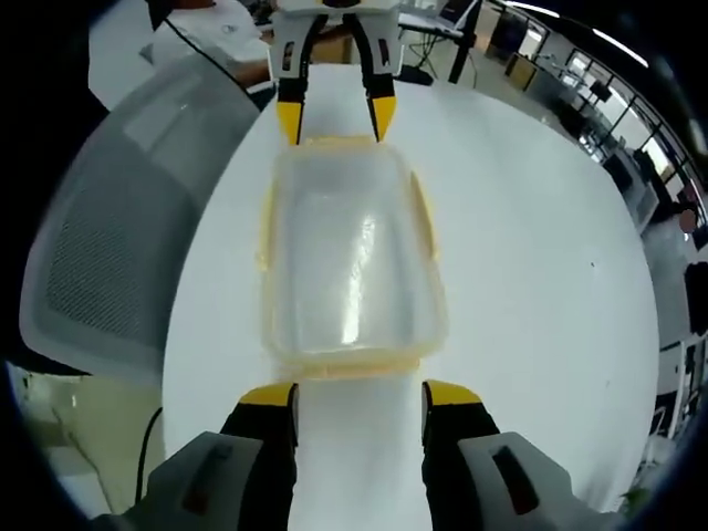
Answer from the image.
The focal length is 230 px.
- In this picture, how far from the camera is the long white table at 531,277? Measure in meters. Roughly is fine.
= 0.23
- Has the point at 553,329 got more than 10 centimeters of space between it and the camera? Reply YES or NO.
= YES
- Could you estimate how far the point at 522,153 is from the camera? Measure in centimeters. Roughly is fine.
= 34
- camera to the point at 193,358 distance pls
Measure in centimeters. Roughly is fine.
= 18
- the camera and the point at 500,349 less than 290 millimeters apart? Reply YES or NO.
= YES
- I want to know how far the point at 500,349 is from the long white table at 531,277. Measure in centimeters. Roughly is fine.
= 11
